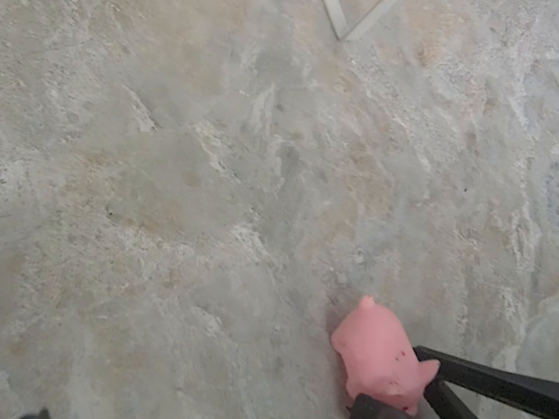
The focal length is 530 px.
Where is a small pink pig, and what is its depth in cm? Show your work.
Location: (373, 343)
Opposite edges: (354, 396), (406, 334)
Size in the image = sqrt((406 - 354)**2 + (396 - 334)**2) = 81 px
Real size ~ 3.3 cm
Distance from the camera = focal length * real size / size in the image = 530 * 3.3 / 81 = 21.6 cm
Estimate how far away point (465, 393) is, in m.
0.253
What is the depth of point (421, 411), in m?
0.238
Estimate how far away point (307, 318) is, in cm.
23.8
